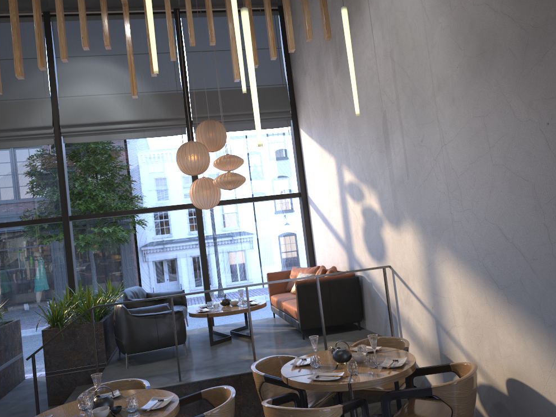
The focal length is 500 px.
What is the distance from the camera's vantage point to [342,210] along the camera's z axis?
6.82 m

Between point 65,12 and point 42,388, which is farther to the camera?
point 65,12

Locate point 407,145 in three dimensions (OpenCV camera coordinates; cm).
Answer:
(124, -60, 474)

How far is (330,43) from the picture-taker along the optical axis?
6596 millimetres

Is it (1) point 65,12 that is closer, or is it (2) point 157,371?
(2) point 157,371

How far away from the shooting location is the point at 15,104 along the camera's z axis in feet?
25.6

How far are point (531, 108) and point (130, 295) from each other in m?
5.93

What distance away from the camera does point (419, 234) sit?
470cm

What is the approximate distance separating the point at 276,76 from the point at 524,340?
642cm

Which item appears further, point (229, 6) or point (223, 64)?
point (223, 64)

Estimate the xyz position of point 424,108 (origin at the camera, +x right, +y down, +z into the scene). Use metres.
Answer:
(1.29, -0.88, 4.37)

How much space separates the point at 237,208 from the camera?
8526 mm

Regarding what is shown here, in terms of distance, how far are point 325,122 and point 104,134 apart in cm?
361

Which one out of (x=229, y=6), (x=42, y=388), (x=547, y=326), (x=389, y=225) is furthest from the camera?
(x=42, y=388)

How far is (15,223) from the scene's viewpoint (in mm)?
7707

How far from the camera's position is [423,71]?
432 centimetres

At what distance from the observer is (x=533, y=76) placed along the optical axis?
9.96 ft

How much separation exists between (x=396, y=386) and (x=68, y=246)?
567cm

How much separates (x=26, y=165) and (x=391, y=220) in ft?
19.4

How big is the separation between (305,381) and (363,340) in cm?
134

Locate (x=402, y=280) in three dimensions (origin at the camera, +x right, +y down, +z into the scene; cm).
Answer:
(130, 75, 517)

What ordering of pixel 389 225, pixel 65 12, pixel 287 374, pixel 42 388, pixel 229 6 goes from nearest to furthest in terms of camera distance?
pixel 287 374
pixel 389 225
pixel 229 6
pixel 42 388
pixel 65 12

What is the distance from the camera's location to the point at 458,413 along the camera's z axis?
3341mm
